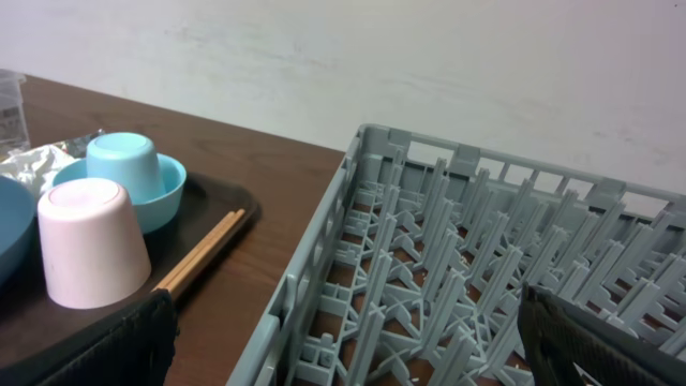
camera range to the light blue bowl seen at [155, 210] (inches) ... 13.3
camera range to the brown tray seen at [36, 322] (inches) ... 10.0
EE vertical move in image to aim at the brown tray seen at [36, 322] ... down
the brown tray seen at [36, 322] side relative to gripper (left/right) ... left
the light blue bowl seen at [155, 210] L-R distance from jaws (inches) ... left 7.1
